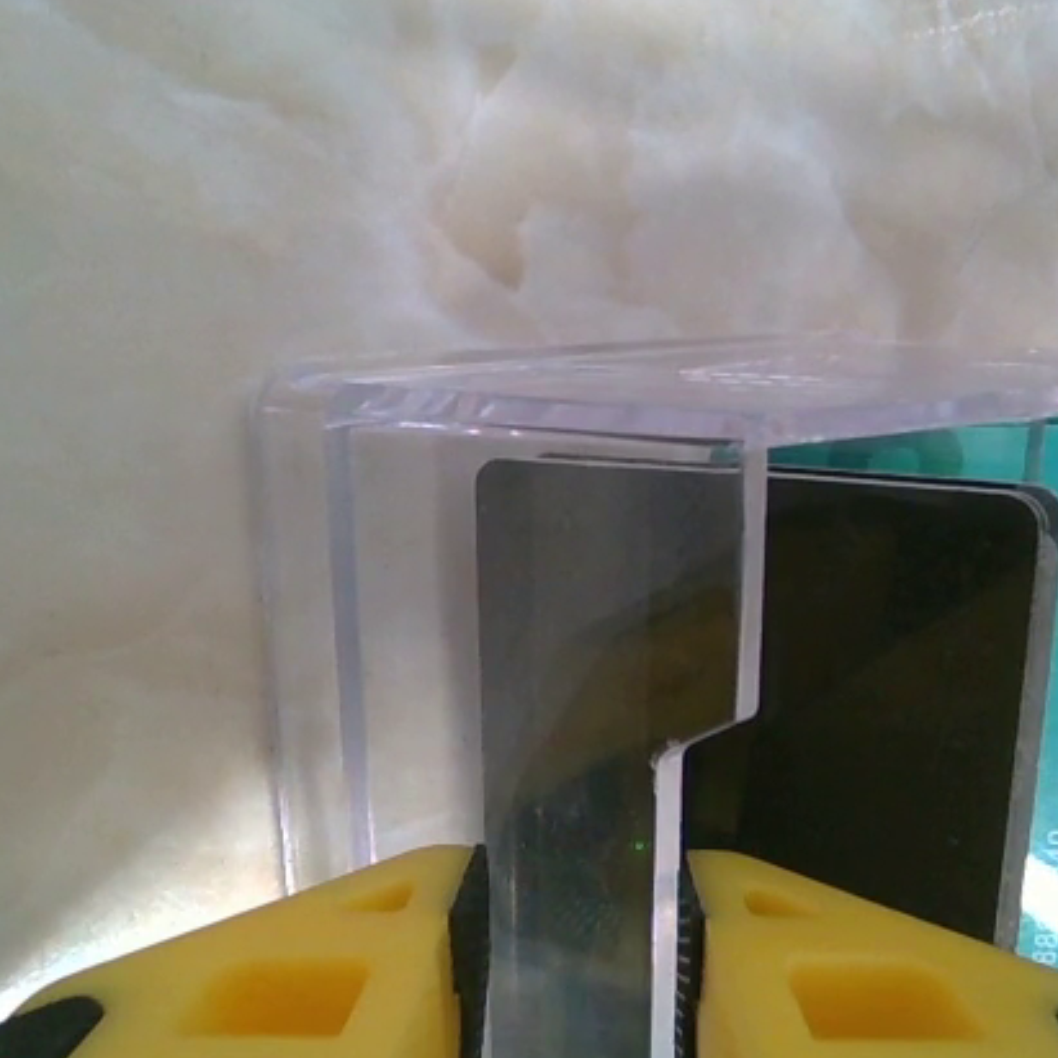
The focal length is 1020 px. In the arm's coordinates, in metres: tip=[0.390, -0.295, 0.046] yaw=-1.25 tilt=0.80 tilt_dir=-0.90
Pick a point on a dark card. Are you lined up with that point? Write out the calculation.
Dark card: at (897, 701)
Going straight down, the gripper lands at: (578, 898)
Offset right in the picture ≈ 0.022 m
Offset up in the picture ≈ 0.019 m
Picture right, in the arm's axes = (cos(yaw), sin(yaw)) = (cos(-1.25), sin(-1.25)) = (0.315, -0.949)
Picture up, in the arm's axes = (-sin(yaw), cos(yaw)) = (0.949, 0.315)
Move = offset right × picture right + offset up × picture up = 0.022 × (0.315, -0.949) + 0.019 × (0.949, 0.315) = (0.025, -0.015) m
Goal = tip + move = (0.390, -0.295) + (0.025, -0.015) = (0.415, -0.310) m
Distance to move = √(0.025² + (-0.015)²) = 0.029 m
Lined up (within 0.02 m)? 0.029 ≥ 0.02, so no
